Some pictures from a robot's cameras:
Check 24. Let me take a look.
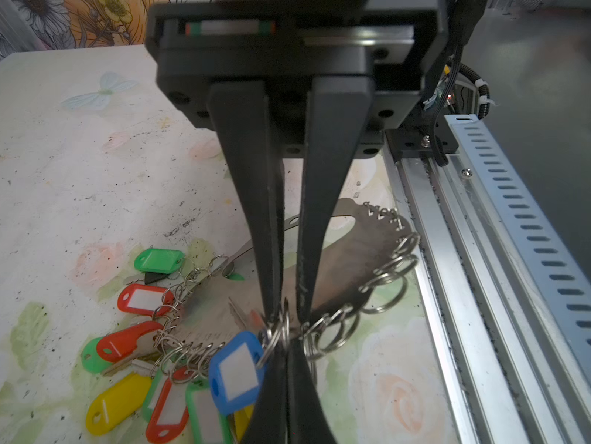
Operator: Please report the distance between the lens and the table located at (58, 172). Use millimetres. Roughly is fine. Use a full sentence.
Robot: In camera coordinates, the table located at (58, 172) has a depth of 294mm.
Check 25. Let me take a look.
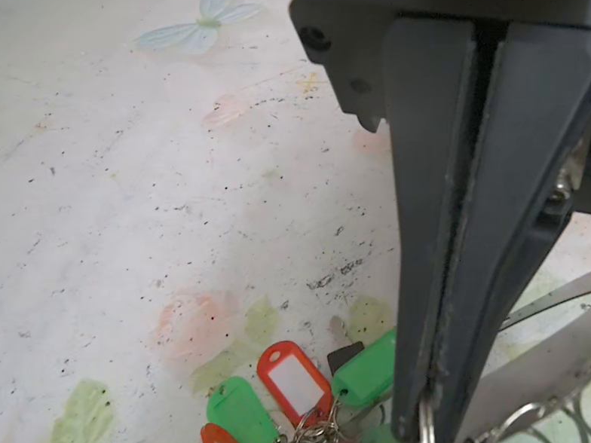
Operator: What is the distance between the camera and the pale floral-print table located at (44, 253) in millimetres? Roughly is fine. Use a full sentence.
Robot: Looking through the camera, the pale floral-print table located at (44, 253) is about 365mm away.
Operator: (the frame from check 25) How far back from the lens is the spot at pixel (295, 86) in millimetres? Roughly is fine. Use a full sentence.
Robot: The spot at pixel (295, 86) is at a depth of 406mm.
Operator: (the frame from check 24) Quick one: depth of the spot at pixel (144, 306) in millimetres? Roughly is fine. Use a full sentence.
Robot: From where the picture was taken, the spot at pixel (144, 306) is about 192mm away.
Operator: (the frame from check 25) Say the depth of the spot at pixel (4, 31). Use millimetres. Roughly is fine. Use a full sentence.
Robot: The depth of the spot at pixel (4, 31) is 606mm.
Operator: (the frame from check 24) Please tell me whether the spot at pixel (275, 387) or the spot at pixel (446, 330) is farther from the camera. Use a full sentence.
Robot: Of the spot at pixel (275, 387) and the spot at pixel (446, 330), the one with the larger depth is the spot at pixel (446, 330).
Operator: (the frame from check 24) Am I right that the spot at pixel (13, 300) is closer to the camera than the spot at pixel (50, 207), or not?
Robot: yes
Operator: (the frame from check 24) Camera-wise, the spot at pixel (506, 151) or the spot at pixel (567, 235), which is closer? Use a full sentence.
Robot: Looking at the spot at pixel (506, 151) and the spot at pixel (567, 235), what sits nearer the lens is the spot at pixel (567, 235).
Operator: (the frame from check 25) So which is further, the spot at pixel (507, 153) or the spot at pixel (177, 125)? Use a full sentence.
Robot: From the camera's viewpoint, the farther of the spot at pixel (507, 153) and the spot at pixel (177, 125) is the spot at pixel (177, 125).
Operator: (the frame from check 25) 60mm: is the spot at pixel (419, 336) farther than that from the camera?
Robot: yes
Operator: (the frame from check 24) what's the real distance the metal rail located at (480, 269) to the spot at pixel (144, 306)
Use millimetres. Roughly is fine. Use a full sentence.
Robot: Measured in 3D, the distance from the metal rail located at (480, 269) to the spot at pixel (144, 306) is 272mm.
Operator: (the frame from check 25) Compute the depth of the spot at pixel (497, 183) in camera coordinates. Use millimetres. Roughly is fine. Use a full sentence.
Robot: The camera is separated from the spot at pixel (497, 183) by 90mm.
